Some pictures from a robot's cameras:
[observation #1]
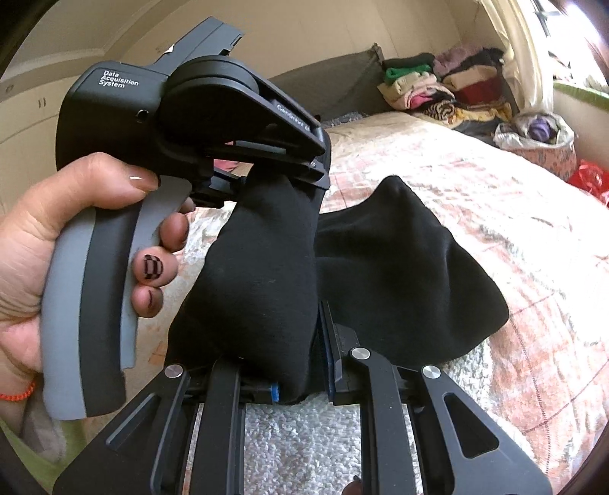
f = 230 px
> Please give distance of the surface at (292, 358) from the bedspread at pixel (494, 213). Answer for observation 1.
Approximately 10.3 inches.
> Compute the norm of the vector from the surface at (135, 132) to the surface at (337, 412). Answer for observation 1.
Approximately 6.3 inches.
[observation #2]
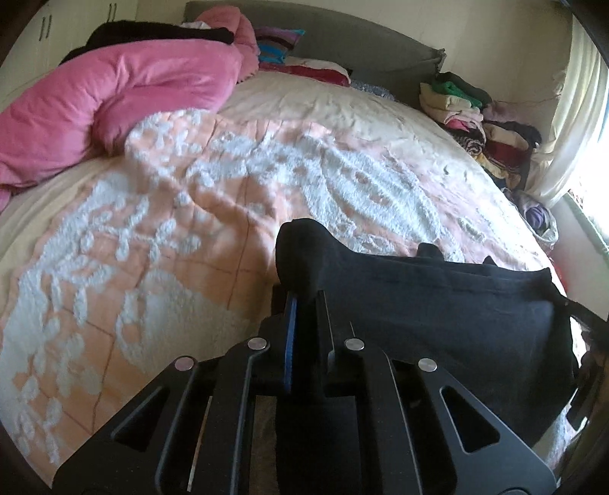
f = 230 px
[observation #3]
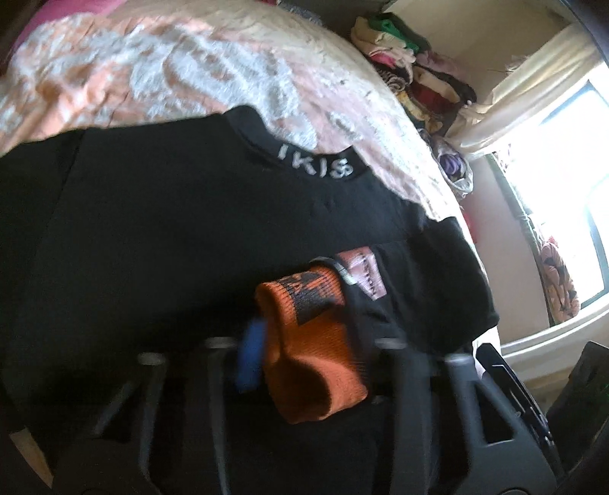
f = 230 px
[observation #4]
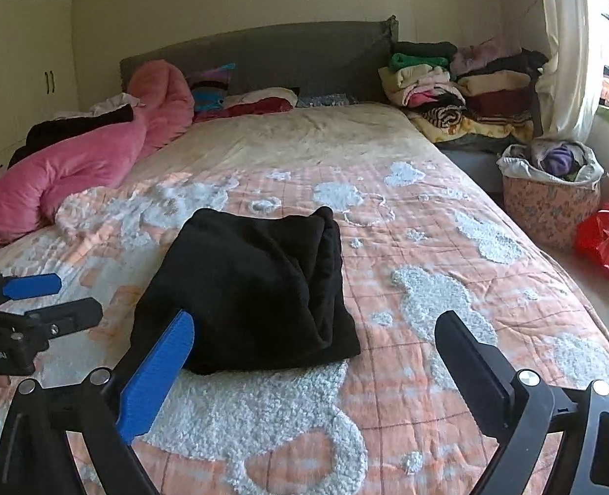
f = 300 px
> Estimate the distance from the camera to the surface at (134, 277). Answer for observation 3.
Approximately 3.4 inches.
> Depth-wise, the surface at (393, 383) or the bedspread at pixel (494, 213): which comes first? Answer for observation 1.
The surface at (393, 383).
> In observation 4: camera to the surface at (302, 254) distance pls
Approximately 12.0 inches.
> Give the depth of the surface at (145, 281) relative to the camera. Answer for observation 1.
Approximately 3.0 inches.
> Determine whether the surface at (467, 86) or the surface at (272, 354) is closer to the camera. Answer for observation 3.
The surface at (272, 354).
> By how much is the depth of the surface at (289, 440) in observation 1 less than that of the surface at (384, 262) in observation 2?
3.4 inches.
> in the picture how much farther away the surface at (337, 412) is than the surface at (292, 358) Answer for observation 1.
Approximately 1.3 inches.
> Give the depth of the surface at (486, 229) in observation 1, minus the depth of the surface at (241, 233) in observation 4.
-7.3 inches.
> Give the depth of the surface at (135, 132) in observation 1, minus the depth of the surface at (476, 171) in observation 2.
-23.9 inches.
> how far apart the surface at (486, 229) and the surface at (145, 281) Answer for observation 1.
Approximately 10.7 inches.
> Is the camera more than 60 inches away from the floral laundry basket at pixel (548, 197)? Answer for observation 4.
Nope.
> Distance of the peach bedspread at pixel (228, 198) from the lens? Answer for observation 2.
Approximately 8.6 inches.
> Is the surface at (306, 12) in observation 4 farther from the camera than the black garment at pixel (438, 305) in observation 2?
Yep.
